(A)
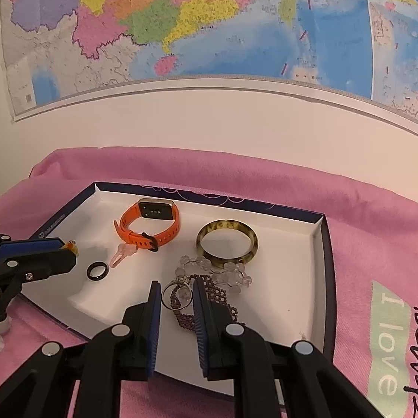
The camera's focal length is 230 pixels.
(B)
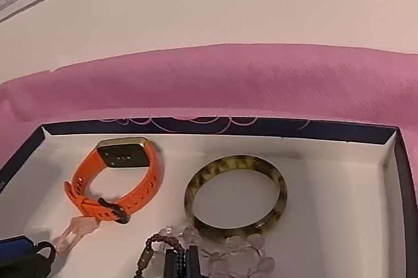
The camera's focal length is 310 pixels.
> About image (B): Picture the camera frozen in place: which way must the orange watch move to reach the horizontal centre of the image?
right
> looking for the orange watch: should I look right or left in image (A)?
left
